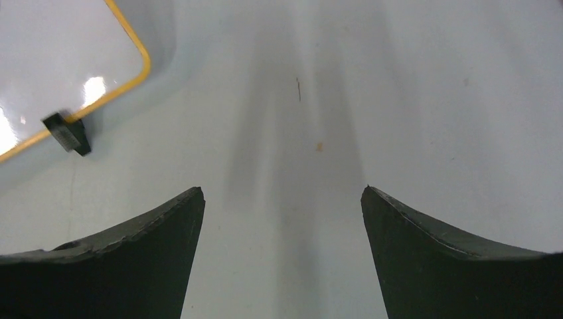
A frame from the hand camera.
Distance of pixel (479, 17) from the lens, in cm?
It's roughly 26.8 centimetres from the lens.
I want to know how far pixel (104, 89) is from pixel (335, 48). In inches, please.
Roughly 8.1 inches in a straight line.
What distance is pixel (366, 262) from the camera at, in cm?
It's 19.1 centimetres away.
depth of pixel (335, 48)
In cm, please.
Estimated at 27.0 centimetres.
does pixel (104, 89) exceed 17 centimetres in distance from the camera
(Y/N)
Y
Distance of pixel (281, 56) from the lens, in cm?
About 27.2 centimetres from the camera.
